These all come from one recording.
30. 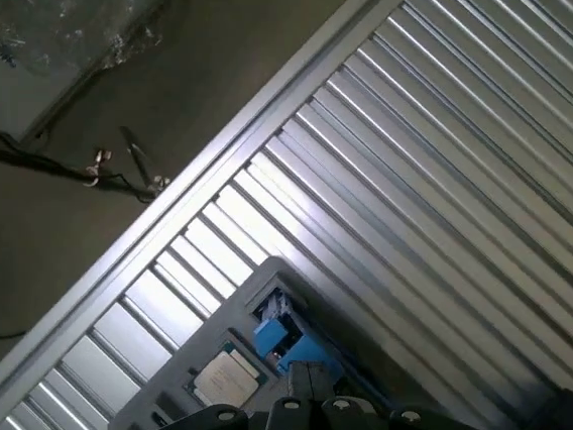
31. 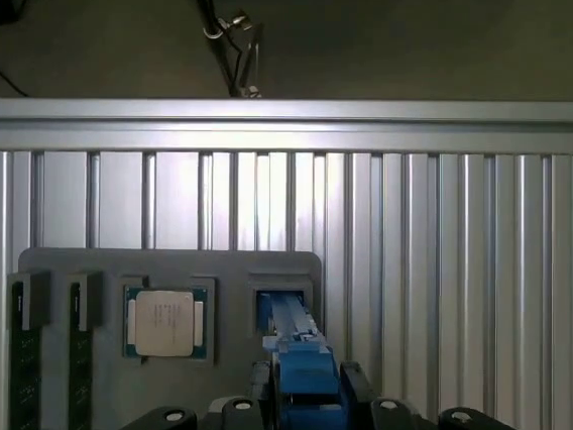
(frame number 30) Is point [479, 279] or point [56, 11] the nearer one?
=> Point [479, 279].
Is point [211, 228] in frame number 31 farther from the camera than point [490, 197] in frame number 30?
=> No.
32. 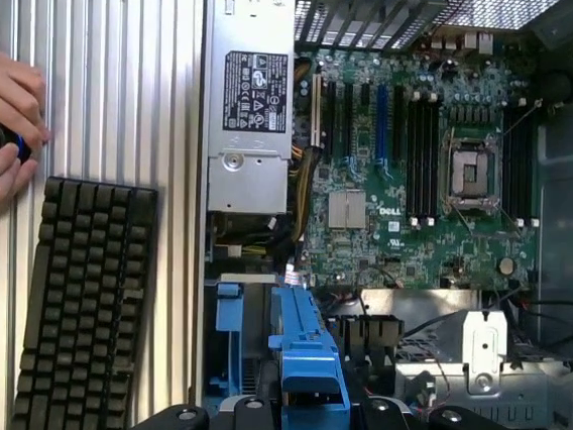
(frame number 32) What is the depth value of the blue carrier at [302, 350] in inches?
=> 4.6 in.
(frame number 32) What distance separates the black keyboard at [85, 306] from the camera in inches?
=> 16.9 in.
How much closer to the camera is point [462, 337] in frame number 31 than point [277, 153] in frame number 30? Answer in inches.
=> 2.8 in.
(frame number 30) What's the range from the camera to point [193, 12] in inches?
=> 48.6 in.
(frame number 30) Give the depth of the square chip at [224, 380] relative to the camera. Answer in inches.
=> 12.3 in.
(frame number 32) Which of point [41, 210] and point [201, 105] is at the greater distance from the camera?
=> Point [41, 210].
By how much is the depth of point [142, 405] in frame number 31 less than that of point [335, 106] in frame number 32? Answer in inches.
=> 8.5 in.
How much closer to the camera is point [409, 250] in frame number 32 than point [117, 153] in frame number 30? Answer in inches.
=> 28.0 in.
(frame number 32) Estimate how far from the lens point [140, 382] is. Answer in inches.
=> 18.3 in.
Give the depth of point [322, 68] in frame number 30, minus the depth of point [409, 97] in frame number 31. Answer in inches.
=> -31.1 in.
